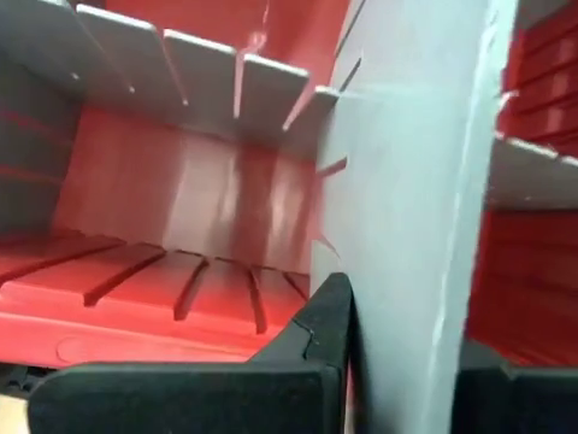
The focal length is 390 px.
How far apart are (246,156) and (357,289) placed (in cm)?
18.5

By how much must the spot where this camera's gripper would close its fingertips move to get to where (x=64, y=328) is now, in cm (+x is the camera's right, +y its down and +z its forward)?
(-8.9, 1.5, 2.0)

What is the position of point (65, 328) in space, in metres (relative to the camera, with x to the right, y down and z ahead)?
(-0.070, 0.035, 0.128)

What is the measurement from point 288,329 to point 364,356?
0.057 ft

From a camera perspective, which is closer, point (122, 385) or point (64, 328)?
point (122, 385)

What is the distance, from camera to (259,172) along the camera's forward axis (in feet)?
0.848

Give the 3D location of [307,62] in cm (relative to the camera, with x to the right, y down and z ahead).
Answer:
(1.3, -10.6, 26.6)

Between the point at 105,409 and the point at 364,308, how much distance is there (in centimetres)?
5.5

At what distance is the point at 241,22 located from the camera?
26.5 centimetres

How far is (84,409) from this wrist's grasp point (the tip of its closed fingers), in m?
0.081

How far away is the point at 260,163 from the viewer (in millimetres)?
259

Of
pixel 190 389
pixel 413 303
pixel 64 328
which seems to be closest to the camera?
pixel 190 389

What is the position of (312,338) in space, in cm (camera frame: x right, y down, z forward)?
(0.4, 2.1, 6.6)

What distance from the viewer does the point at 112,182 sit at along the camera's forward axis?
25.1cm

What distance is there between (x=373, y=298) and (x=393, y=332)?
0.044 ft

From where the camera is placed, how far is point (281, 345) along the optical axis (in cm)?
6.4

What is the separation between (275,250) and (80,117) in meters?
0.146

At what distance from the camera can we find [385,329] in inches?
2.58

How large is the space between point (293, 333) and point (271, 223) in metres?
0.190

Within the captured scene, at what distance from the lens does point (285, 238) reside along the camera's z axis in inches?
10.10

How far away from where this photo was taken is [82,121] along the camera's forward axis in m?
0.251

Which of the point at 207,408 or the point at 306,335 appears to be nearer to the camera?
the point at 207,408

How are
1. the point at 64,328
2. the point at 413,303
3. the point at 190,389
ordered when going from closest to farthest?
the point at 190,389 < the point at 413,303 < the point at 64,328

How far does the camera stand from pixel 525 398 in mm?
34
